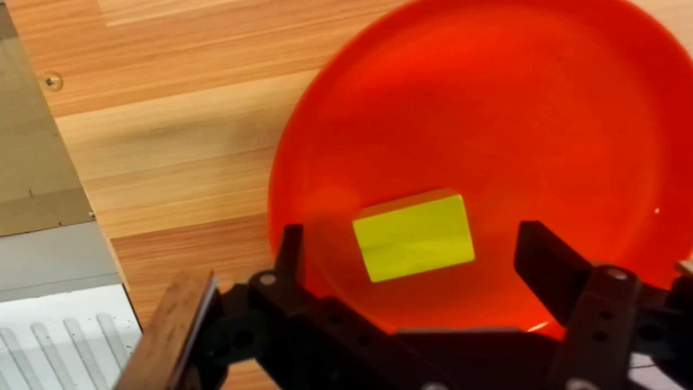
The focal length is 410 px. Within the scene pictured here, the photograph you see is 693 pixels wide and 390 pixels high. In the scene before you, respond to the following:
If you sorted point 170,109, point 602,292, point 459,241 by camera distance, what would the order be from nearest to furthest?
point 602,292
point 459,241
point 170,109

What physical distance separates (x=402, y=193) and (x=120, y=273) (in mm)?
150

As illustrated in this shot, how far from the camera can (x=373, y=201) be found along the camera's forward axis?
0.628ft

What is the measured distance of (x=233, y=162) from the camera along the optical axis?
0.188 metres

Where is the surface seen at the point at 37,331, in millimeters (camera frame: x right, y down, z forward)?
(-169, 75, 222)

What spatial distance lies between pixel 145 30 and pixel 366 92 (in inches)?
3.70

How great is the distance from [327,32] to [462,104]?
0.065 m

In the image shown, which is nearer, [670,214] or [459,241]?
[459,241]

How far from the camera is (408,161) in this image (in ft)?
0.607

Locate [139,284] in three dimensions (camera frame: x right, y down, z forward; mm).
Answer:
(-108, 46, 211)

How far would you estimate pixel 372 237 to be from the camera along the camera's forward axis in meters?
0.156

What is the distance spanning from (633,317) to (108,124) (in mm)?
201

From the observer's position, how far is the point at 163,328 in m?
0.094

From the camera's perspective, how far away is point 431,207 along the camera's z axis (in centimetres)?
15.0

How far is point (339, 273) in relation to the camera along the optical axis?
20.3 cm

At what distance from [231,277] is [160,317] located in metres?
0.115

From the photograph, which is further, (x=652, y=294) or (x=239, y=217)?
(x=239, y=217)

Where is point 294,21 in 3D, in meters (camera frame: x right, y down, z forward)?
(-0.021, -0.071, 0.165)

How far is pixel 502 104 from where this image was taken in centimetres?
17.6

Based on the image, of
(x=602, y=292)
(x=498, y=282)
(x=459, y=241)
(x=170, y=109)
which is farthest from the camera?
(x=498, y=282)

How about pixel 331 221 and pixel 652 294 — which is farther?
pixel 331 221

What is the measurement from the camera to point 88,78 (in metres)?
0.173

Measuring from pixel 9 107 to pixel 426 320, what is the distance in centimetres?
29.8
